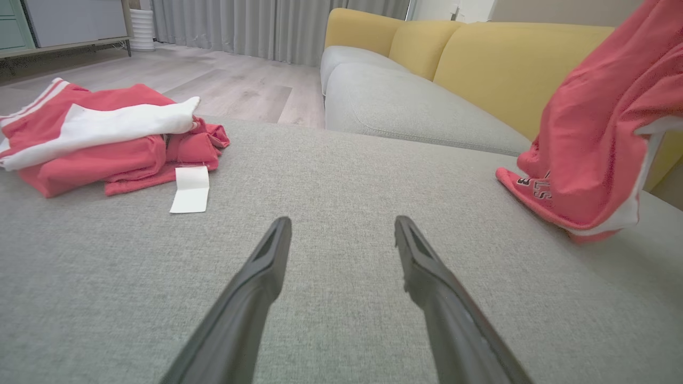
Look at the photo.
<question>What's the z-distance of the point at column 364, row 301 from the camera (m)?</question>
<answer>Roughly 0.17 metres.</answer>
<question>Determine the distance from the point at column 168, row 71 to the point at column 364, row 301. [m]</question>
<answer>Roughly 2.54 metres.</answer>
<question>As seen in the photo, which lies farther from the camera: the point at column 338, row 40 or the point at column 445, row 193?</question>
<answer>The point at column 338, row 40.</answer>
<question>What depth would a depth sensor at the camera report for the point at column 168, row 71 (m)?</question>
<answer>Roughly 1.99 metres.</answer>
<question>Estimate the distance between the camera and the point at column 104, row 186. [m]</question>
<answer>Roughly 0.21 metres.</answer>
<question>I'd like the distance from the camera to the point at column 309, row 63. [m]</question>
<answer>Roughly 3.33 metres.</answer>
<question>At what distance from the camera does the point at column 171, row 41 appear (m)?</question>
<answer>Roughly 3.08 metres.</answer>
